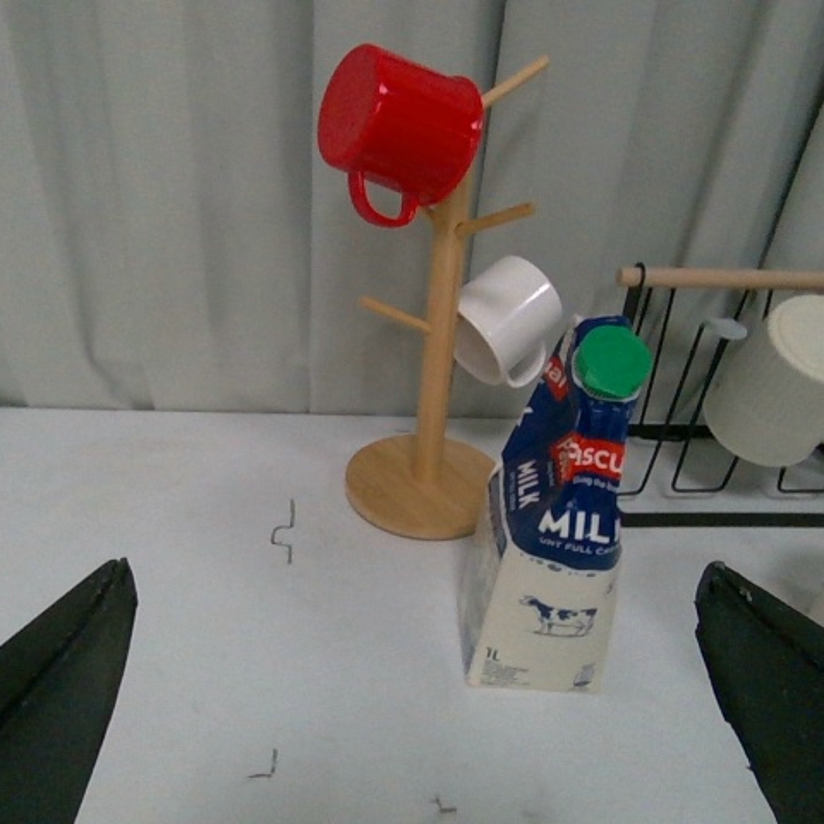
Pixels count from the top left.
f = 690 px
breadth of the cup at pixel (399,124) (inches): 3.5
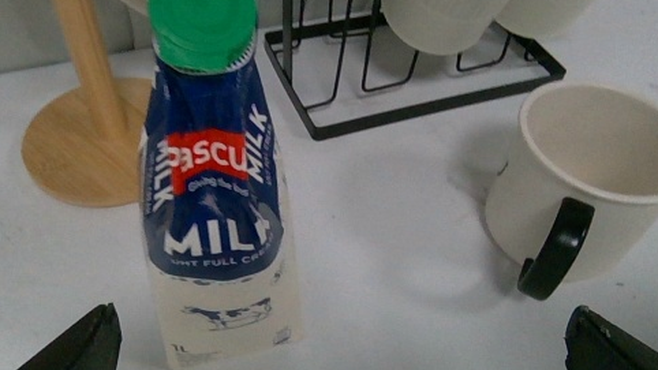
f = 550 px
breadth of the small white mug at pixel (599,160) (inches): 4.6
